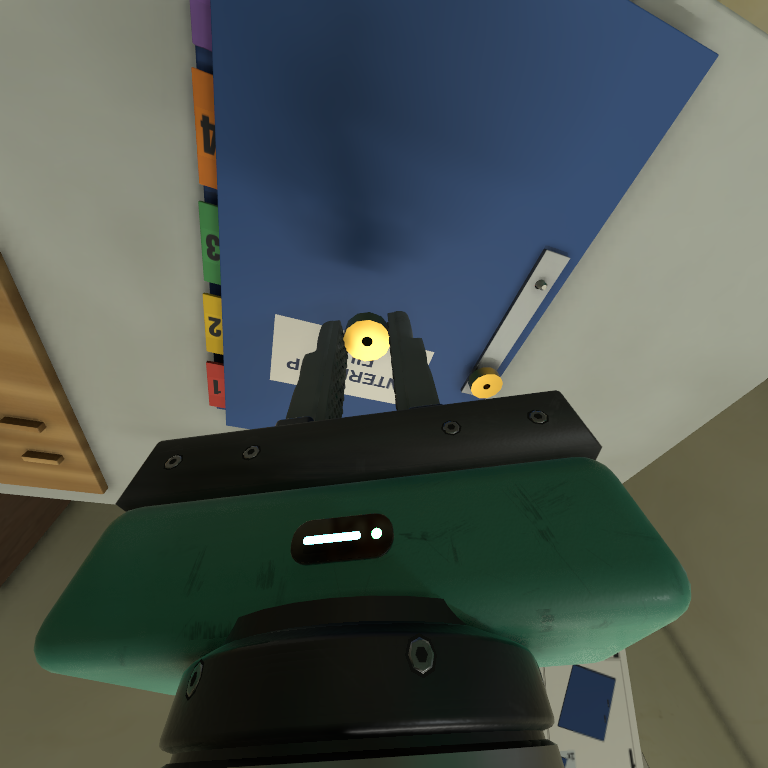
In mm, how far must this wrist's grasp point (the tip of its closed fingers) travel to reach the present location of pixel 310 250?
68

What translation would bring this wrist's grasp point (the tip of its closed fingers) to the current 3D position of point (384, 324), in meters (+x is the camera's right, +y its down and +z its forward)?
(0.010, -0.003, -0.007)

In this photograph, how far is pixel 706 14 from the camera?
144 mm

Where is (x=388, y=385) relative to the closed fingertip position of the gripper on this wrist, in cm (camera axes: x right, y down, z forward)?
(1.3, 2.9, 9.0)

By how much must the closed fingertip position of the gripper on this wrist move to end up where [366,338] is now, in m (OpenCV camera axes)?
(0.000, 0.003, 0.003)

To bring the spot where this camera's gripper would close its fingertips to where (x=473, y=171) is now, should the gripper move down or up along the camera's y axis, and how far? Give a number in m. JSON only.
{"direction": "up", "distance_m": 0.086}

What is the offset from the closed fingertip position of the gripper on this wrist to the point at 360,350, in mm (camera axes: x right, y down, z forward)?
(-3, 10, -2)

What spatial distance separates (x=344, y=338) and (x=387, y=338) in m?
0.022

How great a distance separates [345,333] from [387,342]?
0.88 inches

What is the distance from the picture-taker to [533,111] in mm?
147

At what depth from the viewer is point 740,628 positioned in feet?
3.121

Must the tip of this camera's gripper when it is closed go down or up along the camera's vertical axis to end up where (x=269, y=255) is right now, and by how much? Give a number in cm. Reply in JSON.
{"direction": "up", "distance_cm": 5.1}

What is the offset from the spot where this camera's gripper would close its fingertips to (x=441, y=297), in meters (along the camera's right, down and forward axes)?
(0.049, -0.031, 0.043)

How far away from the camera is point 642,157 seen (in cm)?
16.0

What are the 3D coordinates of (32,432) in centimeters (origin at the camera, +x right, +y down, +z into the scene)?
(-33.7, 4.6, 28.7)

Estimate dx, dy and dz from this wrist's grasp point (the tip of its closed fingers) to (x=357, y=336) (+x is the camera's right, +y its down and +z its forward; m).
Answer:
(-0.004, 0.003, -0.007)

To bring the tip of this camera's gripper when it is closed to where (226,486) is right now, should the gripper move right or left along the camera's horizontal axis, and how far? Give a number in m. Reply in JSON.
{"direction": "left", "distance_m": 0.027}

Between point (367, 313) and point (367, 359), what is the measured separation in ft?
0.081

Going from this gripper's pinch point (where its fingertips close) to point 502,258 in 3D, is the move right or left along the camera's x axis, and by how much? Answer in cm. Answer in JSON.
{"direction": "right", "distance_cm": 8.5}

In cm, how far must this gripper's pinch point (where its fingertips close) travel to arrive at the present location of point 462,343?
9.7
